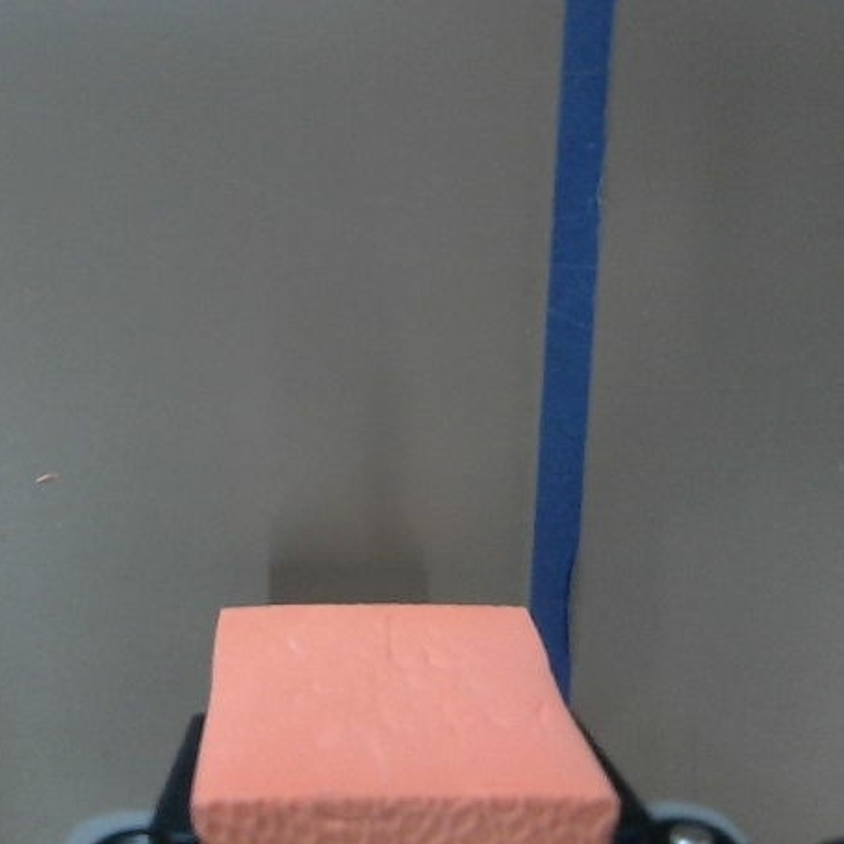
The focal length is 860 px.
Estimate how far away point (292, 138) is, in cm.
17.6
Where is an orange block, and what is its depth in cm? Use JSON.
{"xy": [394, 746], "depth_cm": 12.5}
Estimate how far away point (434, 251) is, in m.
0.178
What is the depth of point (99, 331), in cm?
18.1
